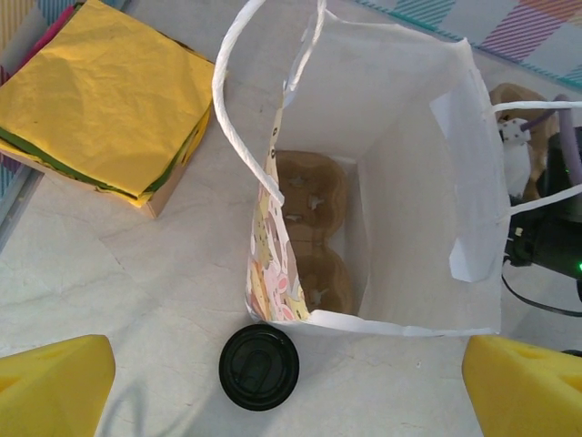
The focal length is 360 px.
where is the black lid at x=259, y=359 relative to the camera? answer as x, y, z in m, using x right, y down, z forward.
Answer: (-0.030, 0.158, 0.404)
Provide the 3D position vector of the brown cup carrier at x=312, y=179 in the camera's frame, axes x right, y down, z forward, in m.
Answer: (0.035, -0.052, 0.469)
